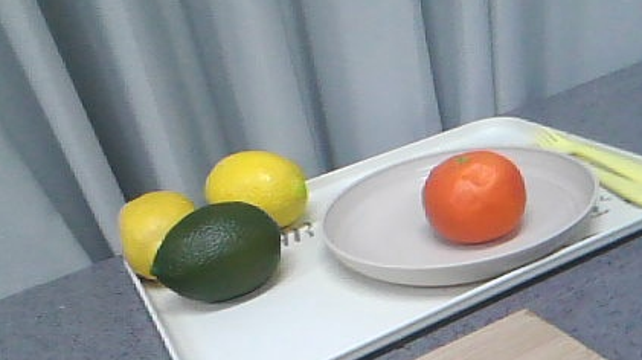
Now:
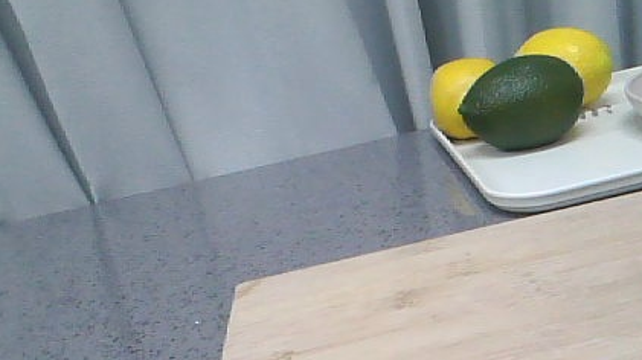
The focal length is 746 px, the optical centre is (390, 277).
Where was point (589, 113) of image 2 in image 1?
[291, 236]
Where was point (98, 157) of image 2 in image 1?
out of view
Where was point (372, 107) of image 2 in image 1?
[56, 241]
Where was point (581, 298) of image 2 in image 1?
out of view
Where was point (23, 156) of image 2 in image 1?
out of view
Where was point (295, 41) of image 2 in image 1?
out of view
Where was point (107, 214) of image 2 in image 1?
out of view
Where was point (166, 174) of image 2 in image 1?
out of view
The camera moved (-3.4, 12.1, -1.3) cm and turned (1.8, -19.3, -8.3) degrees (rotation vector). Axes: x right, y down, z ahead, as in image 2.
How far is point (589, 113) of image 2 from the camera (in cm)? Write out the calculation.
Match in image 1: (291, 236)
Lens distortion: small
Without the rotation = (291, 236) rotated by (-1.8, 19.3, 8.3) degrees = (550, 264)
Disparity in y = 264 - 113 = 151 px
Pixels from centre = 264 - 277 = -13 px
Depth = (focal length · move down - pixels from centre · move ahead) / disparity = (746 · 12.1 - (-13) · (-1.3)) / 151 = (9026.6 - 16.9) / 151 = 9009.7 / 151 = 59.7 cm
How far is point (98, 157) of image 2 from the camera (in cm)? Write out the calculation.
Match in image 1: out of view, so can't triangulate
Estimated depth ≈ 64.8 cm
